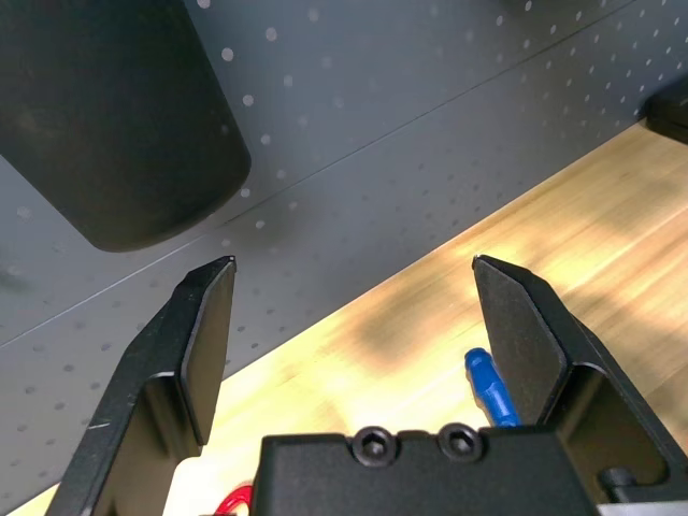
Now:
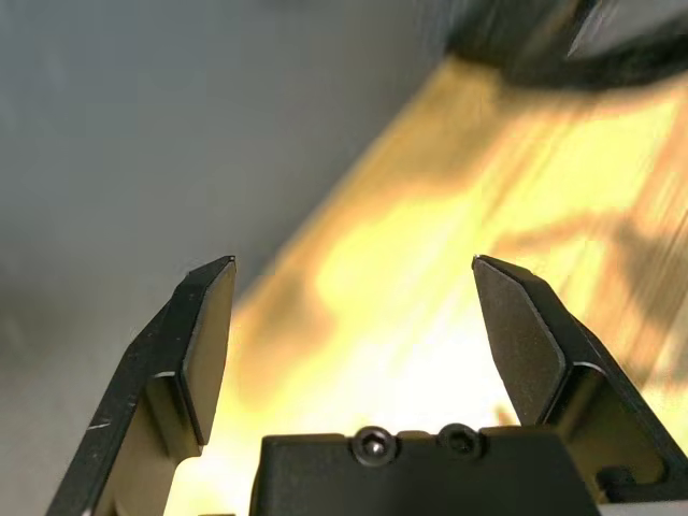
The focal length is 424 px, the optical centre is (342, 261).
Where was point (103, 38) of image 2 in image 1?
[399, 42]
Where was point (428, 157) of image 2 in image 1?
[595, 202]
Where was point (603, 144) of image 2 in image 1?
out of view
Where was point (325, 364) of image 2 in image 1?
[460, 342]
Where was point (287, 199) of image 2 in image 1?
[462, 201]
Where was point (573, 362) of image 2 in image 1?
on the gripper
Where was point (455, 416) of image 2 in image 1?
hidden
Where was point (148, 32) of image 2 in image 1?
[425, 44]
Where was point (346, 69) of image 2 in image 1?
[546, 107]
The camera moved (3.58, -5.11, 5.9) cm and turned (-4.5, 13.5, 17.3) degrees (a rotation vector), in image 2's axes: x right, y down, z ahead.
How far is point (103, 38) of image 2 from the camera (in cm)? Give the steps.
Match in image 1: (399, 42)
Lens distortion: small
Corrected for the turn = (399, 42) rotated by (4.5, -13.5, -17.3) degrees = (223, 2)
Shift in x = 223 - 103 = 120 px
Pixels from centre = 223 - 342 = -119 px
Depth = (focal length × move right - pixels from centre × move ahead) / shift = (424 × 3.58 - (-119) × 5.9) / 120 = (1517.92 - (-702.1)) / 120 = 2220.02 / 120 = 18.5 cm
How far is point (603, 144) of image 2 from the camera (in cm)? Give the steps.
Match in image 1: out of view, so can't triangulate
Depth ≈ 33.9 cm
